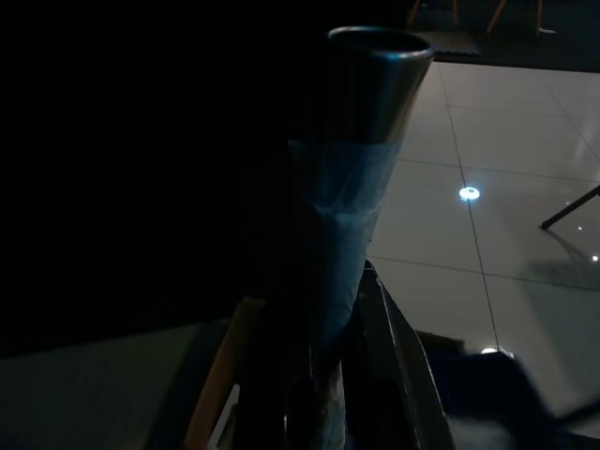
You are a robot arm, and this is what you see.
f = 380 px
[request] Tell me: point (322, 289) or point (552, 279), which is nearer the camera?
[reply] Point (322, 289).
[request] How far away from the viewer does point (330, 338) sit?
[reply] About 7.7 cm.
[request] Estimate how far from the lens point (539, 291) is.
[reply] About 98.4 cm.
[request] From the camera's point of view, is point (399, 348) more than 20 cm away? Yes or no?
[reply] No.
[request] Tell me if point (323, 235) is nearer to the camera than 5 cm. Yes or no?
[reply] No.
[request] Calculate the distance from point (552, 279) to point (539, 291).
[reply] About 6.6 cm.
